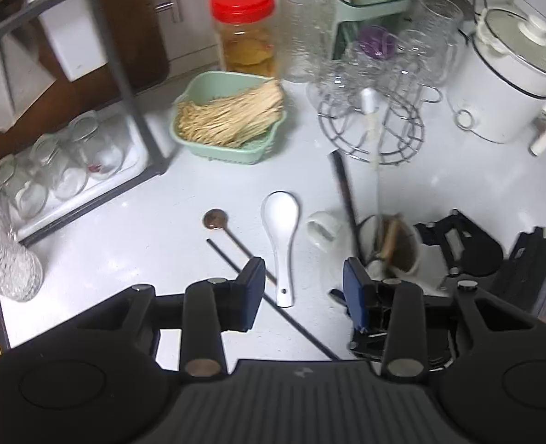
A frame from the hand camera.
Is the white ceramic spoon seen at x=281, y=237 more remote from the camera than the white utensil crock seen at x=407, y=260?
yep

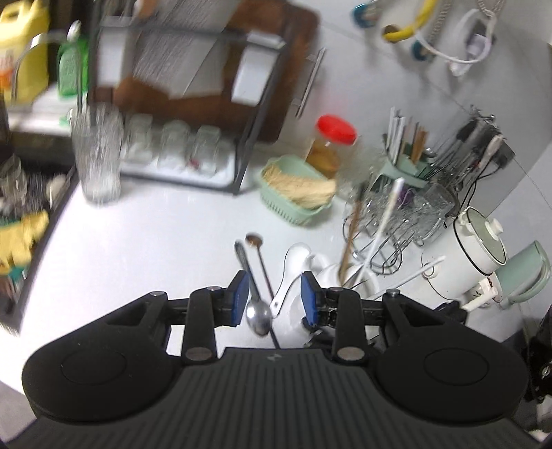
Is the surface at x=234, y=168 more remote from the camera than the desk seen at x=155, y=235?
yep

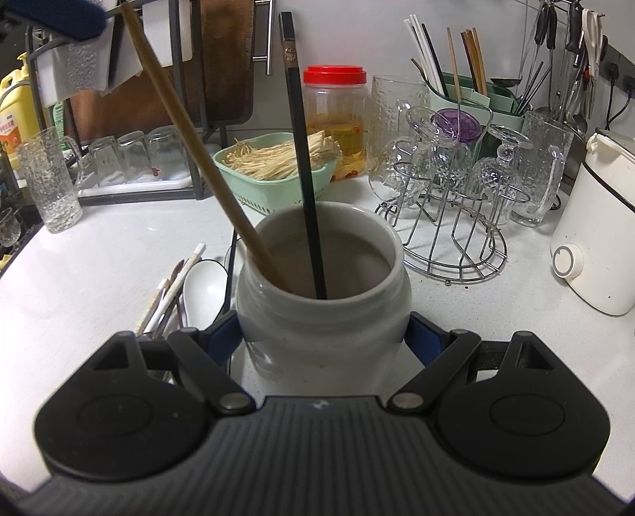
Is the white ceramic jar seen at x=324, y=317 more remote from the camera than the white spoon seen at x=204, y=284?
nope

